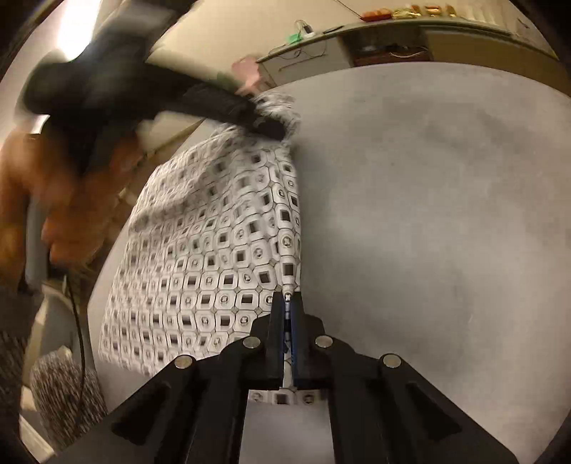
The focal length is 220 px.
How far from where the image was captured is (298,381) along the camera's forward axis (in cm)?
6.4

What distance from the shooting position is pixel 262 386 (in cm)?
6.5
